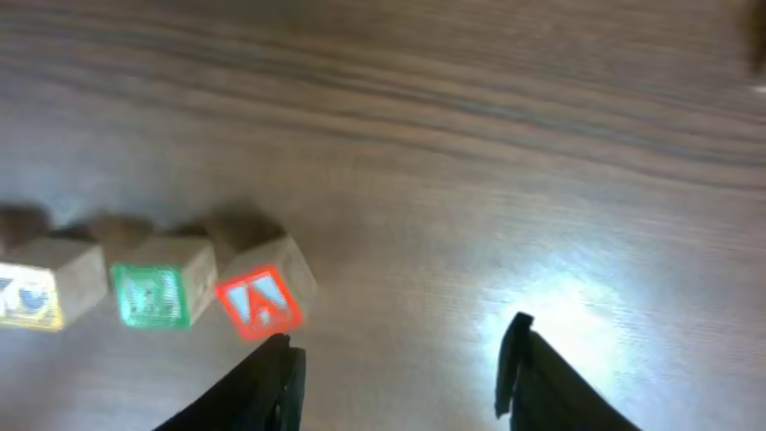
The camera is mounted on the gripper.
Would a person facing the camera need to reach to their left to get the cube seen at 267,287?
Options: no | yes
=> no
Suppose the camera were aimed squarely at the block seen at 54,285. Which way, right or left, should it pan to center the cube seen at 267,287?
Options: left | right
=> right
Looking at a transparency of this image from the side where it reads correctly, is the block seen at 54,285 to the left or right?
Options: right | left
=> left
